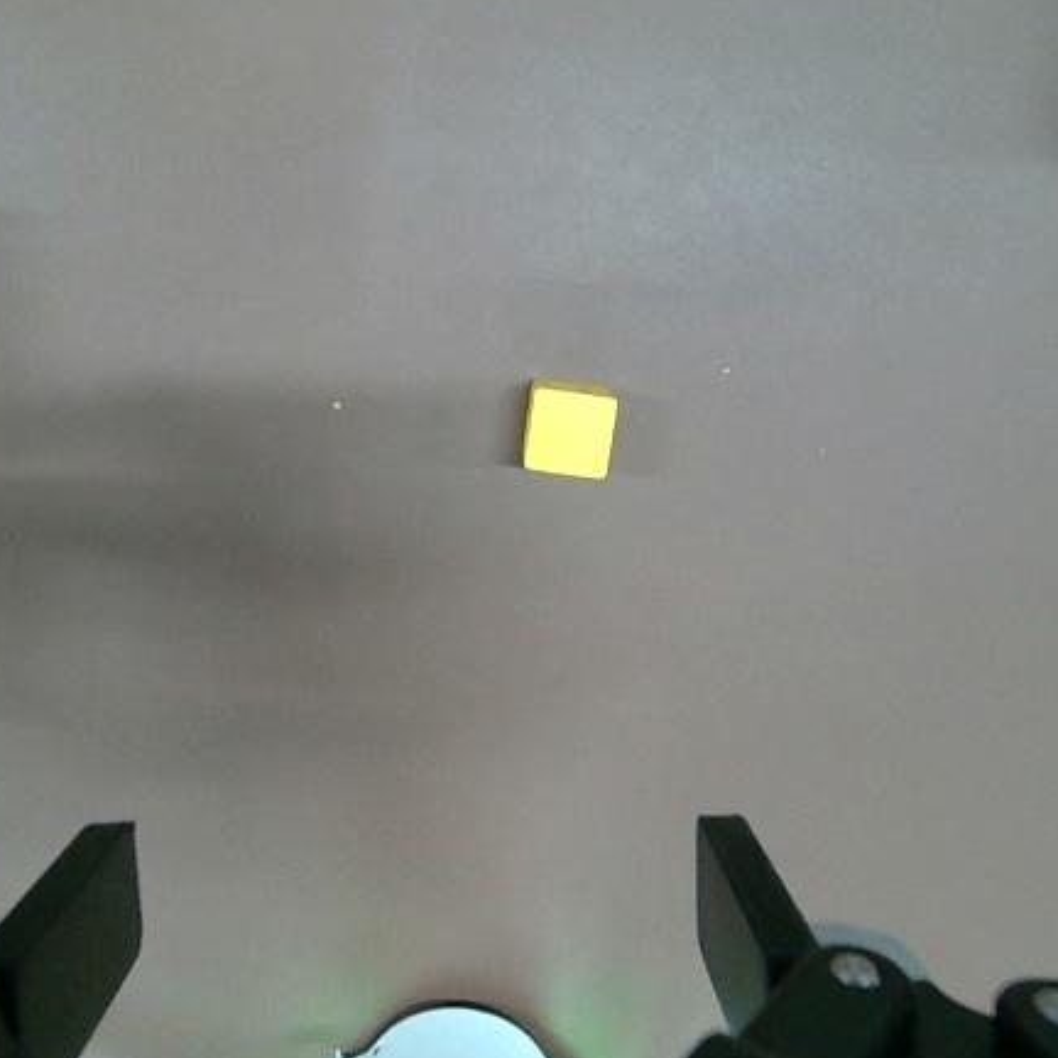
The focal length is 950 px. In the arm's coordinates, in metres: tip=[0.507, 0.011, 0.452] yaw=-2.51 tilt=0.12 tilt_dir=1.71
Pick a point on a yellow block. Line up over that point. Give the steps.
Yellow block: at (569, 427)
Going straight down, the gripper lands at: (497, 427)
Offset right in the image ≈ 0.044 m
Offset up in the image ≈ 0.008 m
Image right, in the arm's axes = (cos(yaw), sin(yaw)) = (cos(-2.51), sin(-2.51)) = (-0.807, -0.590)
Image up, in the arm's axes = (-sin(yaw), cos(yaw)) = (0.590, -0.807)
Move = offset right * image right + offset up * image up = 0.044 * (-0.807, -0.590) + 0.008 * (0.590, -0.807) = (-0.031, -0.032) m
Target = tip + move = (0.507, 0.011) + (-0.031, -0.032) = (0.476, -0.021) m
Length of the move = sqrt((-0.031)^2 + (-0.032)^2) = 0.045 m
Lined up to begin with (within 0.02 m)? 0.045 >= 0.02, so no
